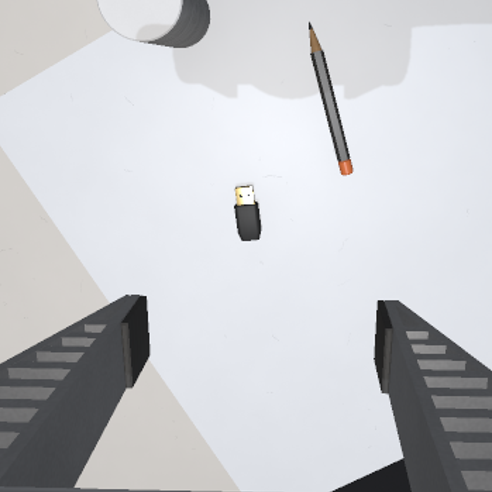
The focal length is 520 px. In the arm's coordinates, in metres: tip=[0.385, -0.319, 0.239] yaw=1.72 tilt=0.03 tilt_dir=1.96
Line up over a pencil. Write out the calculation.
Pencil: at (330, 105)
Going straight down, the gripper lands at: (279, 165)
Offset right in the picture ≈ 0.033 m
Offset up in the picture ≈ 0.042 m
Picture right, in the arm's axes = (cos(yaw), sin(yaw)) = (cos(1.72), sin(1.72)) = (-0.149, 0.989)
Picture up, in the arm's axes = (-sin(yaw), cos(yaw)) = (-0.989, -0.149)
Move = offset right * picture right + offset up * picture up = 0.033 * (-0.149, 0.989) + 0.042 * (-0.989, -0.149) = (-0.046, 0.026) m
New position = tip + move = (0.385, -0.319) + (-0.046, 0.026) = (0.339, -0.293) m
Length of the move = sqrt((-0.046)^2 + 0.026^2) = 0.053 m
Lined up to begin with (within 0.02 m)? 0.053 >= 0.02, so no
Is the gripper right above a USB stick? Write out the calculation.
USB stick: at (247, 213)
Going straight down, the gripper lands at: (279, 165)
Offset right in the picture ≈ -0.022 m
Offset up in the picture ≈ -0.031 m
Picture right, in the arm's axes = (cos(yaw), sin(yaw)) = (cos(1.72), sin(1.72)) = (-0.149, 0.989)
Picture up, in the arm's axes = (-sin(yaw), cos(yaw)) = (-0.989, -0.149)
Move = offset right * picture right + offset up * picture up = -0.022 * (-0.149, 0.989) + (-0.031) * (-0.989, -0.149) = (0.034, -0.017) m
New position = tip + move = (0.385, -0.319) + (0.034, -0.017) = (0.419, -0.336) m
Length of the move = sqrt(0.034^2 + (-0.017)^2) = 0.038 m
Lined up (within 0.02 m)? 0.038 >= 0.02, so no
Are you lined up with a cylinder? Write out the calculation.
Cylinder: at (151, 2)
Going straight down, the gripper lands at: (279, 165)
Offset right in the picture ≈ -0.059 m
Offset up in the picture ≈ 0.093 m
Picture right, in the arm's axes = (cos(yaw), sin(yaw)) = (cos(1.72), sin(1.72)) = (-0.149, 0.989)
Picture up, in the arm's axes = (-sin(yaw), cos(yaw)) = (-0.989, -0.149)
Move = offset right * picture right + offset up * picture up = -0.059 * (-0.149, 0.989) + 0.093 * (-0.989, -0.149) = (-0.083, -0.072) m
New position = tip + move = (0.385, -0.319) + (-0.083, -0.072) = (0.302, -0.391) m
Length of the move = sqrt((-0.083)^2 + (-0.072)^2) = 0.110 m
Lined up (within 0.02 m)? 0.110 >= 0.02, so no
